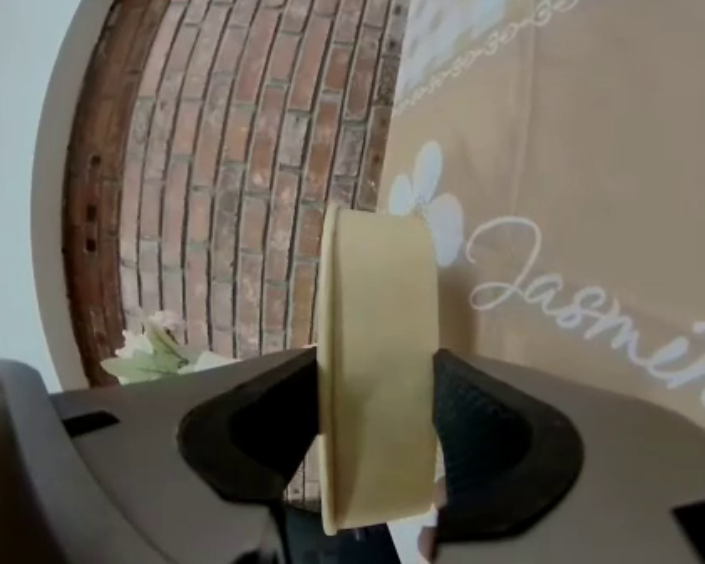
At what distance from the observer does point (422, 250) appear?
0.101 m

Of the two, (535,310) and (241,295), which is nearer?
(535,310)

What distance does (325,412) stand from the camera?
9.6 cm

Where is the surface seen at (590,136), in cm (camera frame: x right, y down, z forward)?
(10.7, -6.0, 7.2)

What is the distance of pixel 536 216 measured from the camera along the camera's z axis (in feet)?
0.360

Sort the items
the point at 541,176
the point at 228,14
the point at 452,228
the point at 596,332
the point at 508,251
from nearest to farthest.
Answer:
the point at 596,332 → the point at 541,176 → the point at 508,251 → the point at 452,228 → the point at 228,14

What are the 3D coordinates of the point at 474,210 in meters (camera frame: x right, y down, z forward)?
(0.086, -0.049, 0.161)

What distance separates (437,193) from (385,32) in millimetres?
528

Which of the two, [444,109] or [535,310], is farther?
[444,109]

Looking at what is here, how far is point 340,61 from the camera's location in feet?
1.380

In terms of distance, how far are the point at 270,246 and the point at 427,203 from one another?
1.303ft

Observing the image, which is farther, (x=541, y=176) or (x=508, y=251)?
(x=508, y=251)

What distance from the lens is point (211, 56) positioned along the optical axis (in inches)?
14.85

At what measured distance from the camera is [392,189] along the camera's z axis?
32.3cm

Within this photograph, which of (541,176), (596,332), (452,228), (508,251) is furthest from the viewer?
(452,228)

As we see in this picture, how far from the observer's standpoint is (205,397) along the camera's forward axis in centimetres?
5.9

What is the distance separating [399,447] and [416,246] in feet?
0.274

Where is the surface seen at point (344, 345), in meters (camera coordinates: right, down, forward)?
(-0.003, 0.024, 0.098)

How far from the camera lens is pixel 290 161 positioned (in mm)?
483

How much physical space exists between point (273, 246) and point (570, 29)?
557mm

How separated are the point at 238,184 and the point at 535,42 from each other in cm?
53.3

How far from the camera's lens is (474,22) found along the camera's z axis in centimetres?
13.1

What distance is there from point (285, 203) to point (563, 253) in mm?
504
